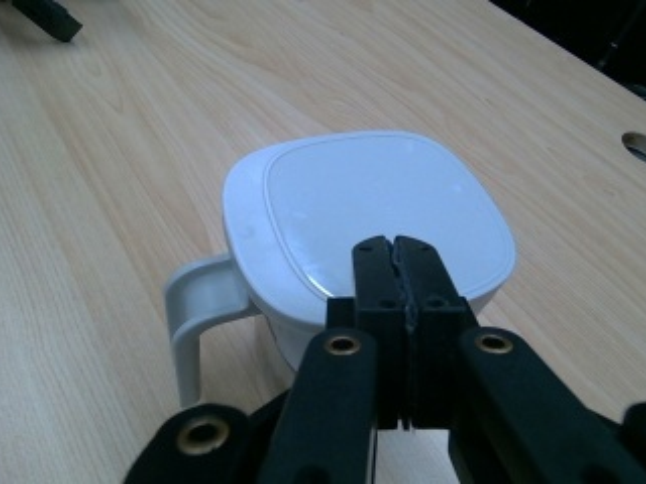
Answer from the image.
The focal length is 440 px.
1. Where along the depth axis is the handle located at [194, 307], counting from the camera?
Roughly 0.145 meters from the viewpoint.
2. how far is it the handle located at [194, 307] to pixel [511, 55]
Roughly 0.466 meters.
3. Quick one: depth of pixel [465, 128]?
That's 0.371 meters.
